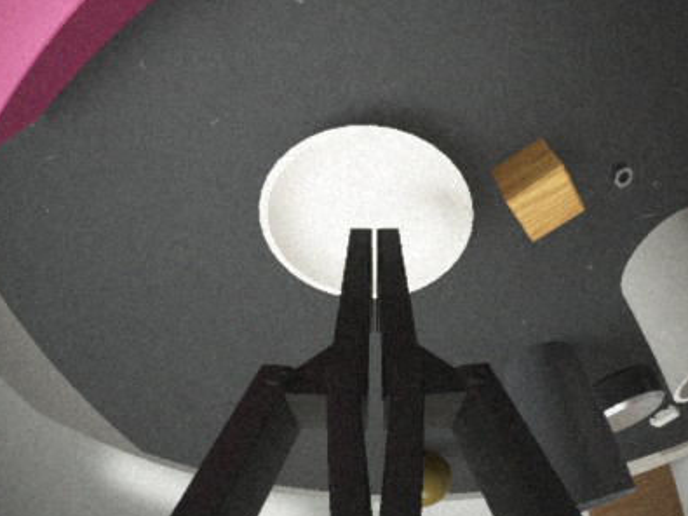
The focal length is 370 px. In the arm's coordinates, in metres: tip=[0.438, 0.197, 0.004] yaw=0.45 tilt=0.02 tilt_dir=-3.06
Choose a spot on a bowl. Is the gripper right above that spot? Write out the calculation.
Bowl: at (364, 196)
Going straight down, the gripper lands at: (375, 200)
Gap right in the picture ~ -0.005 m
Gap up in the picture ~ 0.002 m
Picture right, in the arm's axes = (cos(yaw), sin(yaw)) = (cos(0.45), sin(0.45)) = (0.900, 0.435)
Picture up, in the arm's axes = (-sin(yaw), cos(yaw)) = (-0.435, 0.900)
Move = gap right * picture right + gap up * picture up = -0.005 * (0.900, 0.435) + 0.002 * (-0.435, 0.900) = (-0.005, 0.000) m
Target = tip + move = (0.438, 0.197) + (-0.005, 0.000) = (0.433, 0.197) m
Length of the move = sqrt((-0.005)**2 + 0.000**2) = 0.005 m
Lined up (within 0.02 m)? 0.005 < 0.02, so yes
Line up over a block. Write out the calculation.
Block: at (539, 189)
Going straight down, the gripper lands at: (375, 200)
Gap right in the picture ~ 0.058 m
Gap up in the picture ~ 0.019 m
Picture right, in the arm's axes = (cos(yaw), sin(yaw)) = (cos(0.45), sin(0.45)) = (0.900, 0.435)
Picture up, in the arm's axes = (-sin(yaw), cos(yaw)) = (-0.435, 0.900)
Move = gap right * picture right + gap up * picture up = 0.058 * (0.900, 0.435) + 0.019 * (-0.435, 0.900) = (0.044, 0.042) m
Target = tip + move = (0.438, 0.197) + (0.044, 0.042) = (0.482, 0.239) m
Length of the move = sqrt(0.044**2 + 0.042**2) = 0.061 m
Lined up before moving (within 0.02 m)? 0.061 >= 0.02, so no
